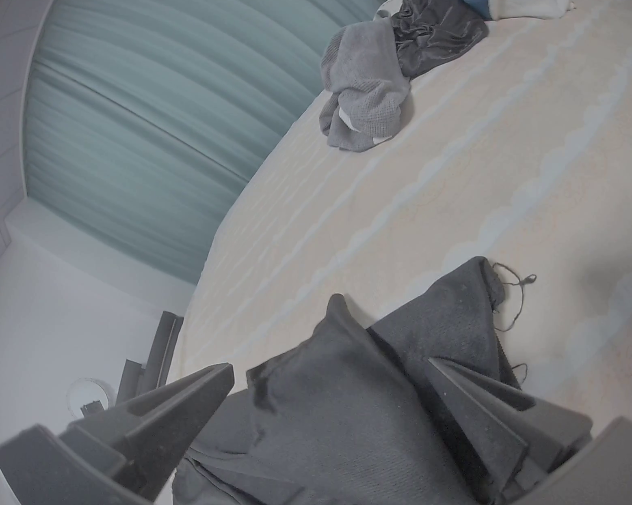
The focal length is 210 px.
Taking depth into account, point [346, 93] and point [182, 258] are 2.3 metres apart.
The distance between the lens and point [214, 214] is 1.7 metres.
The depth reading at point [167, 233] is 1.8 metres.
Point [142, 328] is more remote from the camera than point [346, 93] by 1.6 metres.
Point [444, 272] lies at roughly 0.1 metres from the camera.
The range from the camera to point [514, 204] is 0.1 metres.
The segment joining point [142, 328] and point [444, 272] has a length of 2.7 metres.
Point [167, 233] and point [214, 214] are 0.6 metres apart.
